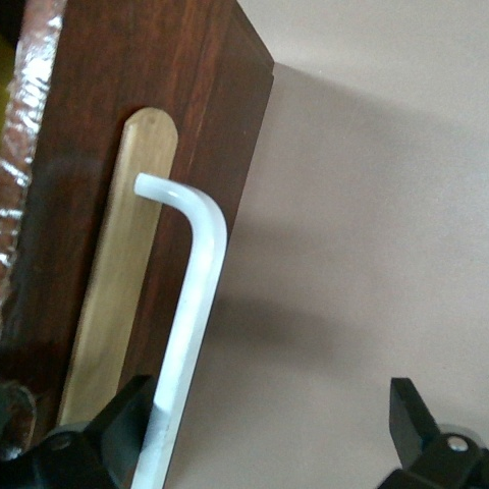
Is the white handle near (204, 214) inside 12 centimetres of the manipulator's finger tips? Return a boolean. true
